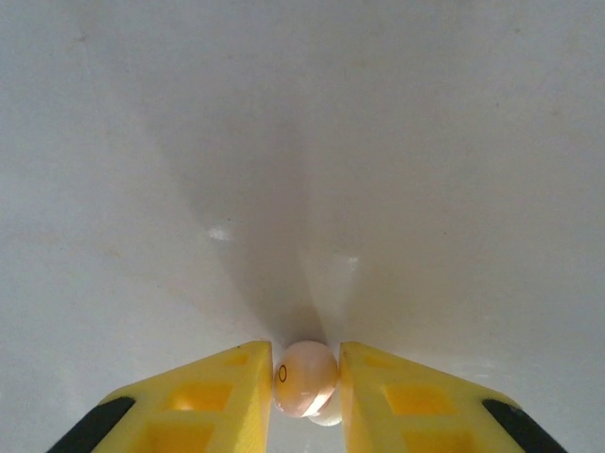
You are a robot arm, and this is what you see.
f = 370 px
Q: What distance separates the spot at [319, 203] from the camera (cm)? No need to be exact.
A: It's roughly 8 centimeters from the lens.
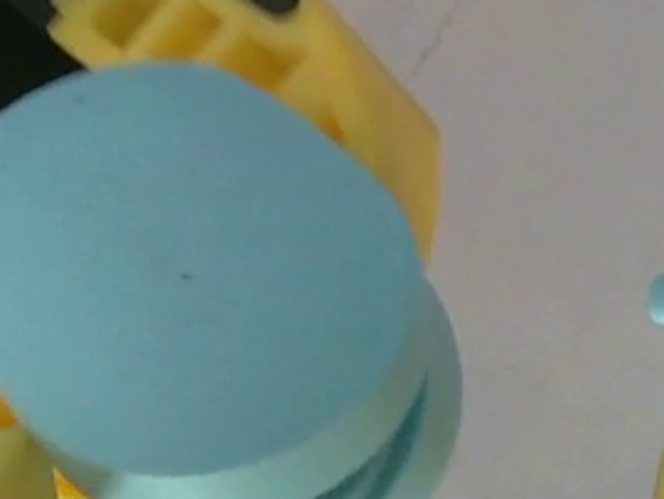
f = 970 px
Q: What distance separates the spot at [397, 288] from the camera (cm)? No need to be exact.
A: It's roughly 9 centimeters from the lens.
